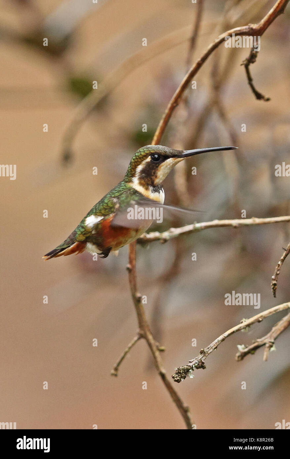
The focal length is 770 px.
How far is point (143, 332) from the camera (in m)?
0.270
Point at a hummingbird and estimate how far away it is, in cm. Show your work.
Pixel: (120, 198)
Edge pixels: (45, 259), (234, 146)
Span in pixels = sqrt((234 - 45)^2 + (259 - 146)^2) = 220 px
True span: about 7.6 cm
Distance = focal length * true span / span in pixels = 770 * 7.6 / 220 = 26.6 cm
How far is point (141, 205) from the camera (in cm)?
25.0
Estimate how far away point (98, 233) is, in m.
0.269
